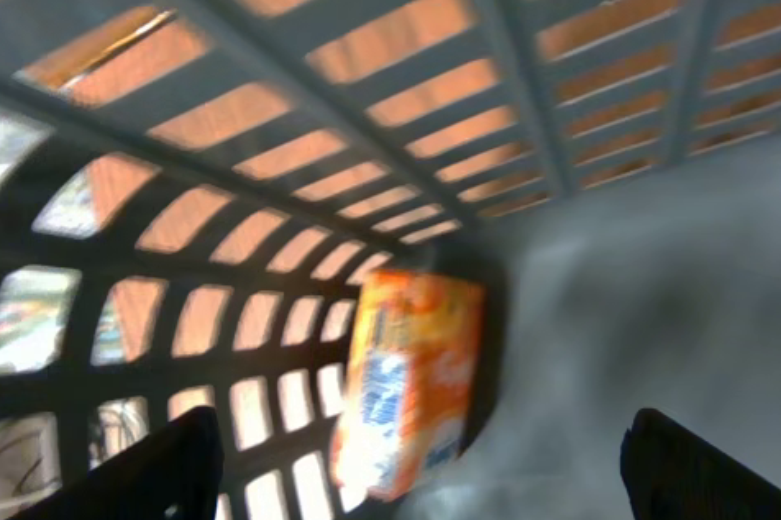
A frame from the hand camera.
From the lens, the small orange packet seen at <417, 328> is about 18.0cm away.
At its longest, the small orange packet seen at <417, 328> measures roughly 7.6cm.
